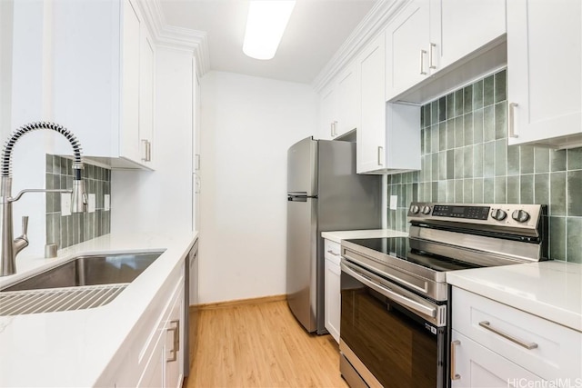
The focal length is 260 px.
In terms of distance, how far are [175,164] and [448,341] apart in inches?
81.9

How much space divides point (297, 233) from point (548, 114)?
190 centimetres

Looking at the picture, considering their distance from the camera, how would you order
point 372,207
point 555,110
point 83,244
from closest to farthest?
1. point 555,110
2. point 83,244
3. point 372,207

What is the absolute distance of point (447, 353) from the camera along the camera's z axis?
0.99 meters

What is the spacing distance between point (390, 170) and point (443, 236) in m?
0.66

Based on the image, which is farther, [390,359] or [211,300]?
[211,300]

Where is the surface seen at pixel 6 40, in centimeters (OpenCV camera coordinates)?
(-127, -69, 117)

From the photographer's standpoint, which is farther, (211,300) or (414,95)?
(211,300)

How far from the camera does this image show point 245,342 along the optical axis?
2.15m

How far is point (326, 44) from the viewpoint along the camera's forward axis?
7.61ft

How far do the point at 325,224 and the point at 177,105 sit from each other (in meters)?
1.56

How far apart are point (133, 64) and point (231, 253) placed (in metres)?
1.94

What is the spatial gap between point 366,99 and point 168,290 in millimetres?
1871

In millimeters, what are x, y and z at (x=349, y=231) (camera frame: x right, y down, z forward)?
(499, 317, 2227)

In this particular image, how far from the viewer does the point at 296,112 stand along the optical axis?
3.08 m

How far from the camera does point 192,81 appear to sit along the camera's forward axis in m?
2.18

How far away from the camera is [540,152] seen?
1.21 m

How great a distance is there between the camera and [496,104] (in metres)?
1.43

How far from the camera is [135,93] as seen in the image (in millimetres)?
1587

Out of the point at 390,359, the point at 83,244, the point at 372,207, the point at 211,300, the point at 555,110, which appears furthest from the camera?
the point at 211,300

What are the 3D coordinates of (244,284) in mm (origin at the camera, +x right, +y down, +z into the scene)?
(-514, 997, 2869)

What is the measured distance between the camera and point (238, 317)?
2.58 meters
